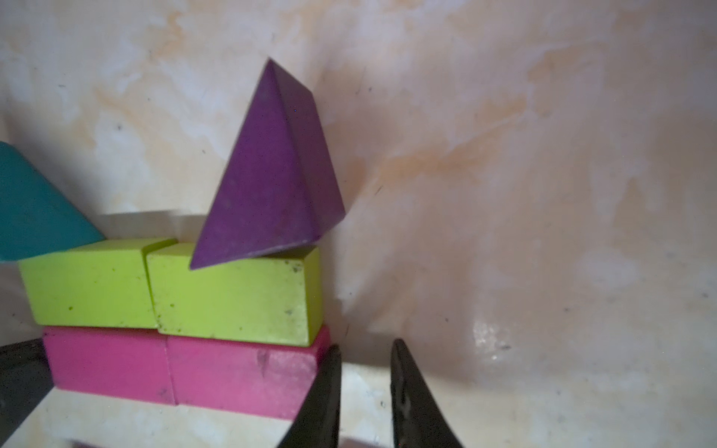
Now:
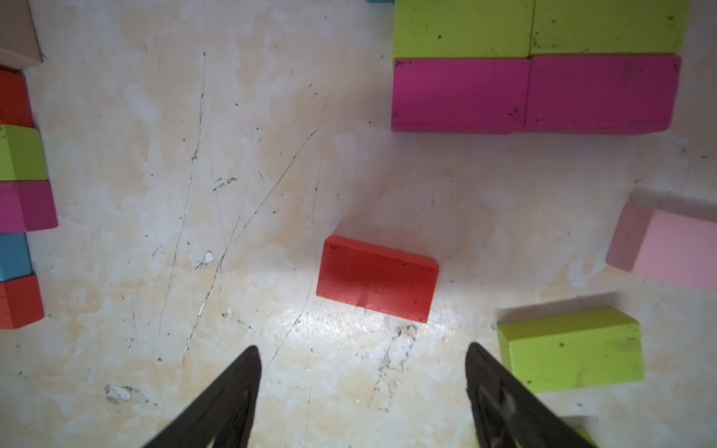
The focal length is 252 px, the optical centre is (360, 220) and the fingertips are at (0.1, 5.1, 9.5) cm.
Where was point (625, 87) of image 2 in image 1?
[267, 379]
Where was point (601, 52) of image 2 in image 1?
[229, 339]
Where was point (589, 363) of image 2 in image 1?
out of view
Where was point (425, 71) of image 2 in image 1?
[66, 342]
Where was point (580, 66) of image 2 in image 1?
[215, 351]
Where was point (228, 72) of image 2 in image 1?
out of view
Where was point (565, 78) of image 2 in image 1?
[203, 362]
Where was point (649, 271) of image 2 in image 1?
out of view
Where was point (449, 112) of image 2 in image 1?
[98, 387]
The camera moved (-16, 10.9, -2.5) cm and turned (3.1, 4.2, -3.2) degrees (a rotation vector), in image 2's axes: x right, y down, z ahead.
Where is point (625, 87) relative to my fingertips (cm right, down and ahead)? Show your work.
In image 1: (267, 379)
Lens distortion: small
Corrected for the turn = (267, 379) rotated by (-3.1, -4.2, 3.2) degrees = (232, 398)
Disparity in x = 232 - 625 = -393 px
Pixels from centre = 232 - 360 = -128 px
Depth = (focal length * move right - pixels from centre * move ahead) / disparity = (252 * (-16) - (-128) * (-2.5)) / (-393) = (-4032 - 320) / (-393) = -4352 / (-393) = 11.1 cm
Right of the camera ≈ 11.8 cm
Down from the camera ≈ -5.5 cm
From the fingertips = (right, down, depth) - fingertips = (11.8, -5.5, 11.1) - (0.1, 5.1, 9.5) = (11.7, -10.6, 1.6) cm
Between the fingers? no
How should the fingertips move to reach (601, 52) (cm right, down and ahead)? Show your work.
In image 1: (229, 339)
Lens distortion: small
Corrected for the turn = (229, 339) rotated by (-3.1, -4.2, 3.2) degrees = (193, 353)
Disparity in x = 193 - 601 = -408 px
Pixels from centre = 193 - 360 = -167 px
Depth = (focal length * move right - pixels from centre * move ahead) / disparity = (252 * (-16) - (-167) * (-2.5)) / (-408) = (-4032 - 417.5) / (-408) = -4449.5 / (-408) = 10.9 cm
Right of the camera ≈ 10.5 cm
Down from the camera ≈ -6.8 cm
From the fingertips = (right, down, depth) - fingertips = (10.5, -6.8, 10.9) - (0.1, 5.1, 9.5) = (10.4, -11.9, 1.4) cm
Between the fingers? no
